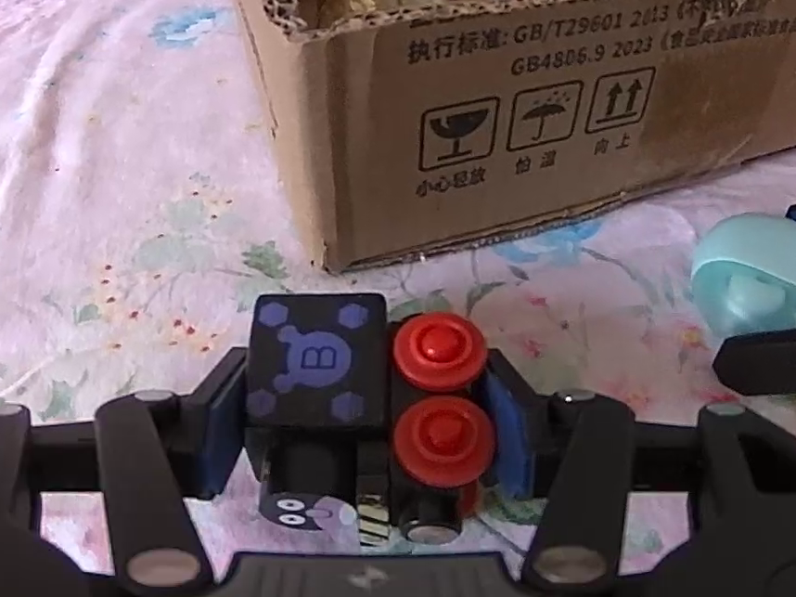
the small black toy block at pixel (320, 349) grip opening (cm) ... 2.7
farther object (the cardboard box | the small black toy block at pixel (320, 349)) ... cardboard box
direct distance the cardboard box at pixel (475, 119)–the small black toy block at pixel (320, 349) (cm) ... 6.6
